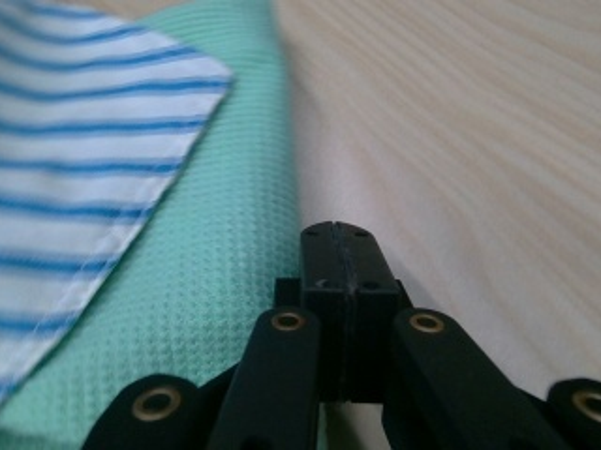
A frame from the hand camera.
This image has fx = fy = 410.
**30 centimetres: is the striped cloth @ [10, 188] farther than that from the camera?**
Nope

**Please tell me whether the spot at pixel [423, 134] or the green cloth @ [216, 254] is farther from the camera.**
spot at pixel [423, 134]

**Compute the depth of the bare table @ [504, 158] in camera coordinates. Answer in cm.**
13.4

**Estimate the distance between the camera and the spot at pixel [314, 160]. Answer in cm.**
13.8

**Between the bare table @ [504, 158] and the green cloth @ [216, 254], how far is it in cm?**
9.9

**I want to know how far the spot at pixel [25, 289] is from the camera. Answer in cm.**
10.0

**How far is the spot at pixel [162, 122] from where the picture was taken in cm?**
12.8

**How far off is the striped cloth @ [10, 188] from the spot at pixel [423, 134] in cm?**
14.1

